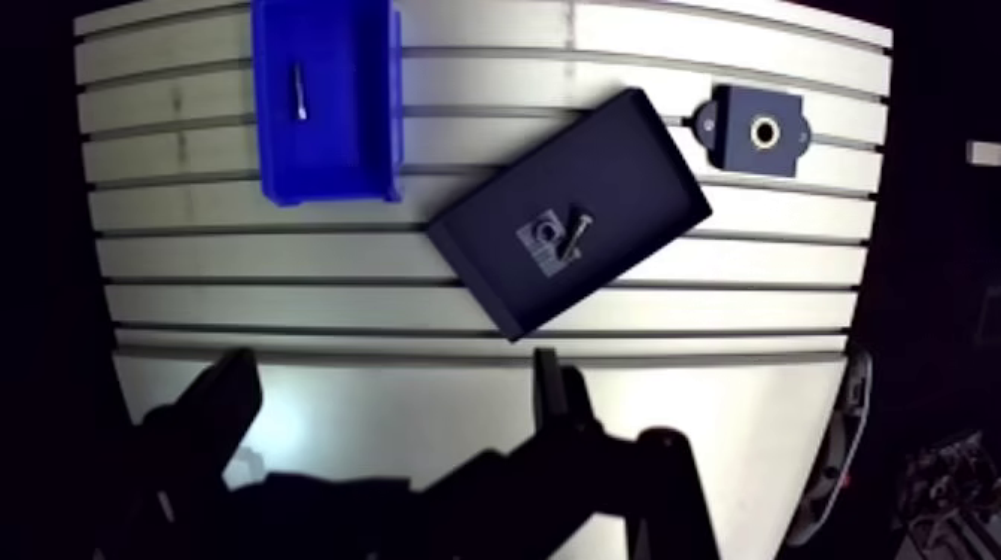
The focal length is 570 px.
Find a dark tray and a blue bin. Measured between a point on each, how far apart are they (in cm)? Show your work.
Dark tray: pixel (607, 170), depth ~ 46.7 cm
Blue bin: pixel (328, 96), depth ~ 43.7 cm
Difference in the image plane ~ 23.9 cm
Depth difference = 46.7 - 43.7 = 3.0 cm
Straight-line distance = sqrt(difference in the image plane**2 + depth difference**2) = sqrt(23.9**2 + 3.0**2) = 24.1 cm
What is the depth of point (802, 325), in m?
0.530
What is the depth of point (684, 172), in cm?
45.6
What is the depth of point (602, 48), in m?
0.431
